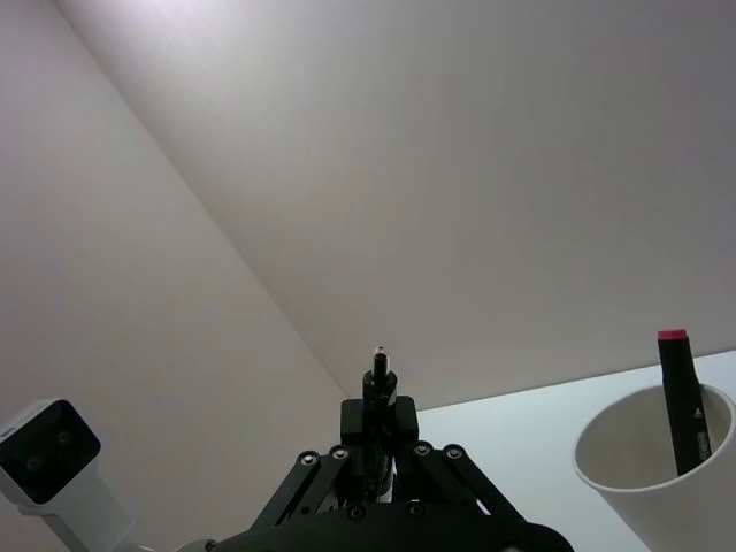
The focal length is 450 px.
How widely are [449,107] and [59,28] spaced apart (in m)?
0.86

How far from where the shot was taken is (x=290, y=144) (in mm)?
696

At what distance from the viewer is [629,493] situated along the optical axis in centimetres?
22.9

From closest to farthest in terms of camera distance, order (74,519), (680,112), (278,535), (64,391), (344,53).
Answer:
(278,535) → (74,519) → (680,112) → (344,53) → (64,391)

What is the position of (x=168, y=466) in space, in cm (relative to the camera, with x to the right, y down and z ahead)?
(-33.5, 32.3, 76.6)

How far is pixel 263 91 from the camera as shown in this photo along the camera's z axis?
0.67 m

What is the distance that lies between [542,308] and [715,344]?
0.18m

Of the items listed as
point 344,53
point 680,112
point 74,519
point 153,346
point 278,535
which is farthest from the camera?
point 153,346

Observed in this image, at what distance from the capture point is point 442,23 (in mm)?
459

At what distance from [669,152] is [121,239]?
84.5cm

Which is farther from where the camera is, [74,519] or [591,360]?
[591,360]

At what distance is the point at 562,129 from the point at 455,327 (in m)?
0.33

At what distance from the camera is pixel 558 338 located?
57.4cm

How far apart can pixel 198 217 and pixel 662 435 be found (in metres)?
0.87

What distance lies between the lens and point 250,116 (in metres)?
0.72

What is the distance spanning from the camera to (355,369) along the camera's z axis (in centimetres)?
93.1

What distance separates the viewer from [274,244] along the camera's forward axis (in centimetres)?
87.2

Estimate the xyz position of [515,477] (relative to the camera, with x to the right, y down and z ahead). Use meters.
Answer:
(0.167, 0.223, 0.499)

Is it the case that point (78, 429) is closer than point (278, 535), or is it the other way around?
point (278, 535)

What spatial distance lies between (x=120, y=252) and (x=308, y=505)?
833 millimetres

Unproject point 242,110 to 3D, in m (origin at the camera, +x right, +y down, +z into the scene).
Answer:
(-0.198, -0.267, 0.727)

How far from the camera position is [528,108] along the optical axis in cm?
45.1

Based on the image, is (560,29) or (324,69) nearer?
(560,29)
